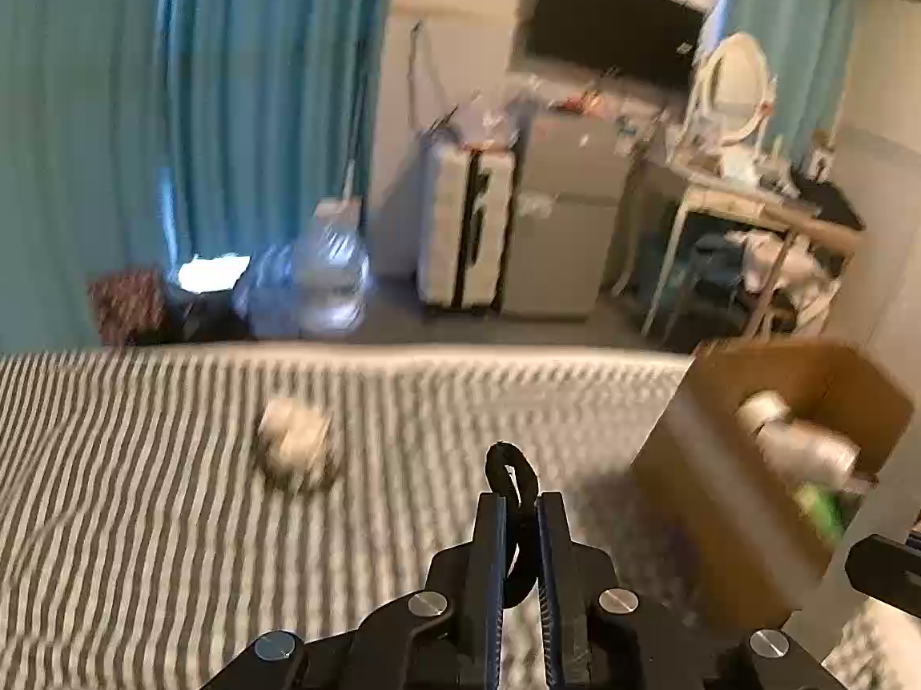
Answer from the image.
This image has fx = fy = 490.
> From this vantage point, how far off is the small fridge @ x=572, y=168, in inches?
64
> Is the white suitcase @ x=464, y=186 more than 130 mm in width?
yes
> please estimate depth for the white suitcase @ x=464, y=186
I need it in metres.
1.57
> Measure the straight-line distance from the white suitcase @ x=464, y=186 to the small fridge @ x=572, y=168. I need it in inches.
15
